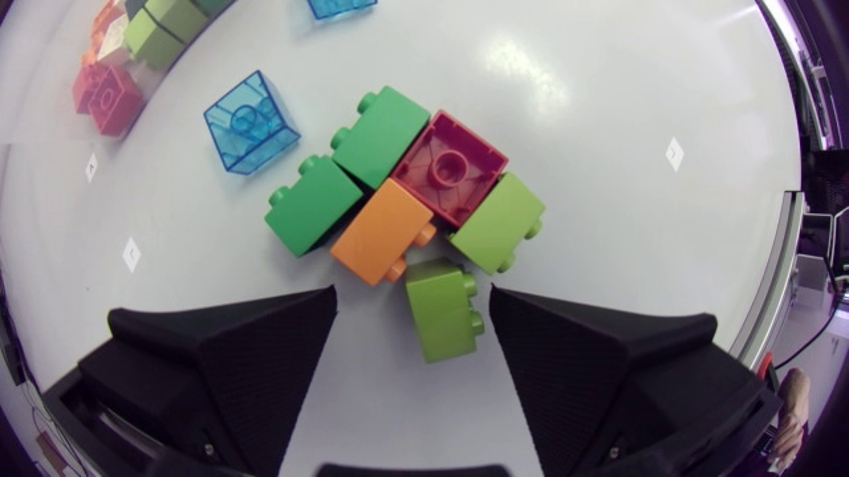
**Taking the lime brick at <498, 224> as the fixed target, in which direction, right or left, must the deep green brick at <315, 203> travel within the frame?**
right

**At a 37 mm opening, is the orange brick at <386, 231> too wide for the gripper fingers?**
No

**The lime brick at <498, 224> stays where it is. Does the olive-lime brick at <441, 308> need to move up or down in the image to get there?**
up

